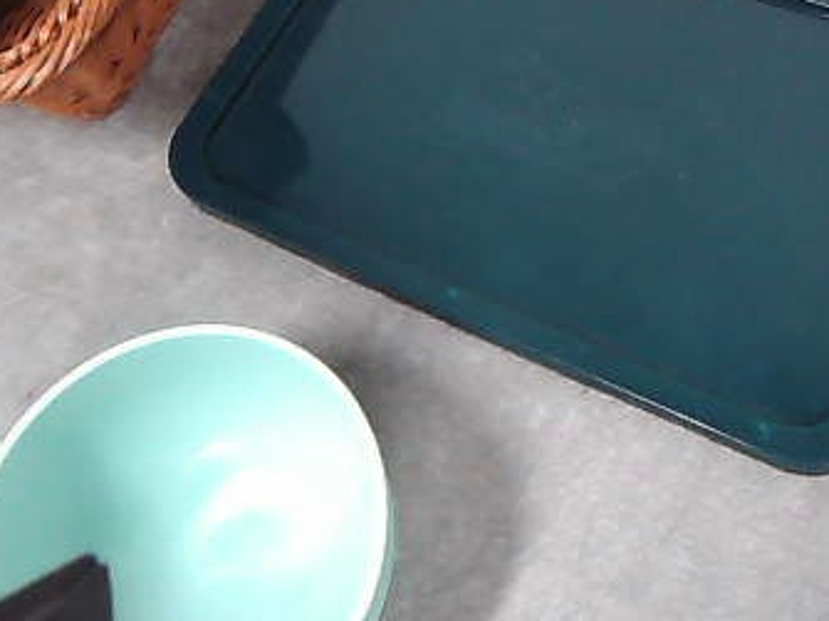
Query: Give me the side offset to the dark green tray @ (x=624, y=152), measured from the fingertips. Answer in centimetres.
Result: right: 3.5
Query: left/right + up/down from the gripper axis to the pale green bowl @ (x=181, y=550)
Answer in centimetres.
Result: left: 10.4, then down: 11.8
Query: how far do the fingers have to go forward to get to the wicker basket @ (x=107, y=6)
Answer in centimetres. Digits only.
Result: 28.3
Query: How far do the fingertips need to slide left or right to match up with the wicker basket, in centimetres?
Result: left: 13.8
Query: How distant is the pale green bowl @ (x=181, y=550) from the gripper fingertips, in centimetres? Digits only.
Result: 24.8
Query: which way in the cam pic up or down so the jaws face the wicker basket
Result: up
